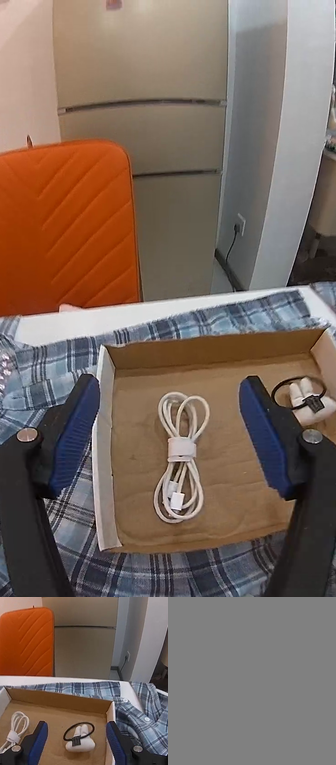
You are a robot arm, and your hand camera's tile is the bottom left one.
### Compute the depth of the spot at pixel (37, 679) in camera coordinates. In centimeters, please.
35.3

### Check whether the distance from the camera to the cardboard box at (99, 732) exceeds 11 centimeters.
Yes.

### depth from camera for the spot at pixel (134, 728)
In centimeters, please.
20.6

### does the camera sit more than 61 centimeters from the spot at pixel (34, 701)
No.

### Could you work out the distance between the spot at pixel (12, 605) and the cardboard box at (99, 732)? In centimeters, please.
157.4

